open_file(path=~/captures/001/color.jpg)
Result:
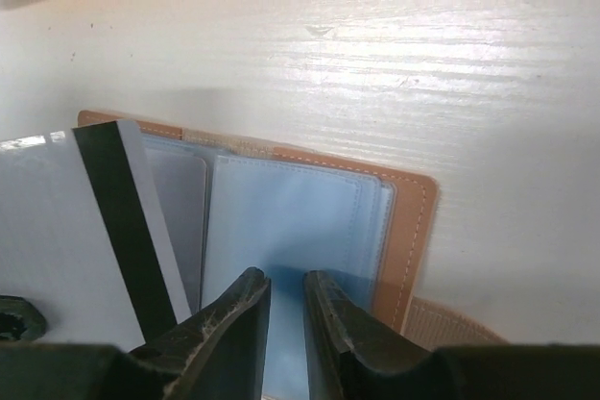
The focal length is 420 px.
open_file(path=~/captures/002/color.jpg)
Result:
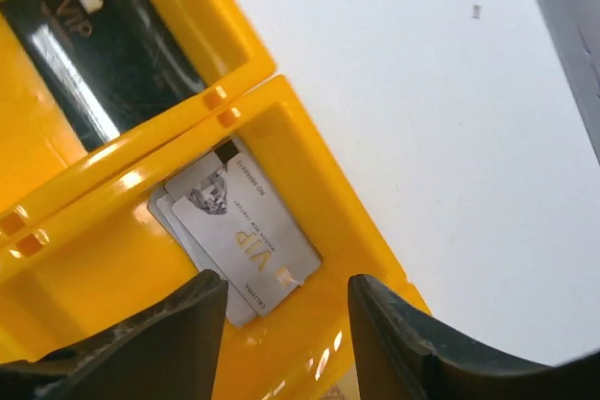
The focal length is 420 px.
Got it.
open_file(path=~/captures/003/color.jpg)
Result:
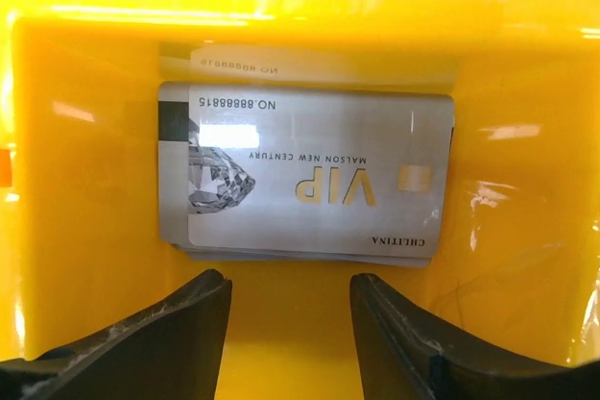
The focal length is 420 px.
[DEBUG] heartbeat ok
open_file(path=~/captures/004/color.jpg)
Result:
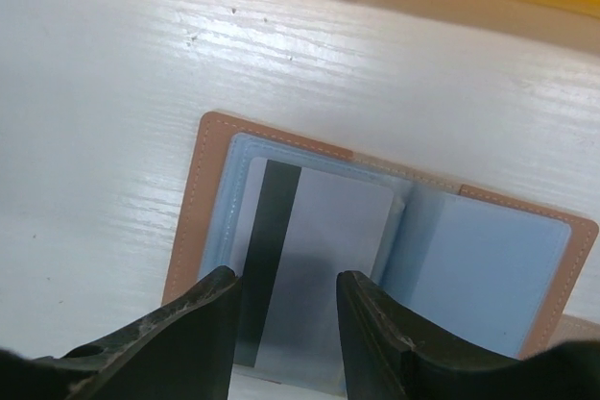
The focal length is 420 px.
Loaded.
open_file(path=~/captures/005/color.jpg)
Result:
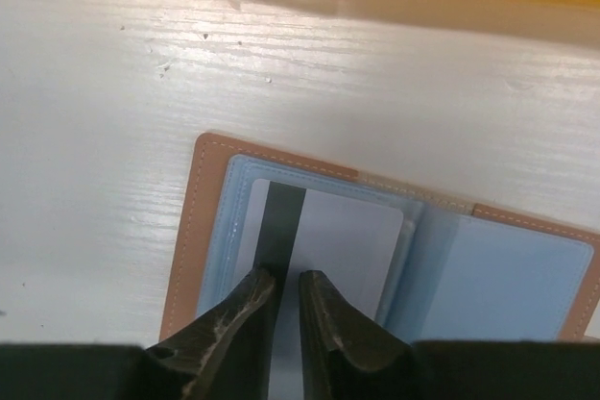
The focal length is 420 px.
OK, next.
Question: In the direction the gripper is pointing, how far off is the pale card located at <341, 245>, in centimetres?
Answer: 1.3 cm.

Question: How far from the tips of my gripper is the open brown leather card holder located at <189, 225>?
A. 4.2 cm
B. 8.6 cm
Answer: A

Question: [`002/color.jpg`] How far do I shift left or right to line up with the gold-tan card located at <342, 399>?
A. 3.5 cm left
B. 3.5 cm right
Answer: B

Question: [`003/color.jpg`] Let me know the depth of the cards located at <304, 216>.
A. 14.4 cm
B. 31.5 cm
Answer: A

